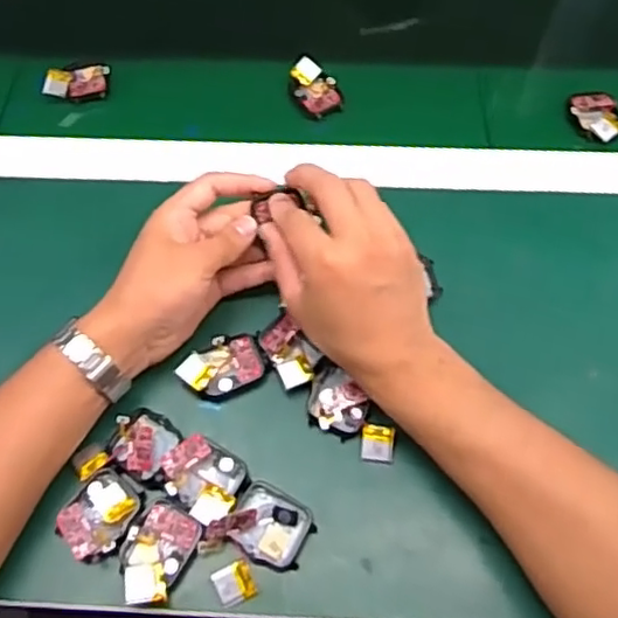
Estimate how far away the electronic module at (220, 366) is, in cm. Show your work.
Opposite edges: (186, 386), (258, 345)
True span ≈ 5.5 cm
Span in pixels = √((258 − 186)² + (386 − 345)²) = 83 px
Focal length ≈ 710 px
Depth = focal length × true span ÷ span in pixels = 710 × 5.5 ÷ 83 = 47.0 cm
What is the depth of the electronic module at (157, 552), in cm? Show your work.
Opposite edges: (182, 507), (126, 603)
True span ≈ 6.4 cm
Span in pixels = √((182 − 126)² + (603 − 507)²) = 111 px
Depth = focal length × true span ÷ span in pixels = 710 × 6.4 ÷ 111 = 40.9 cm
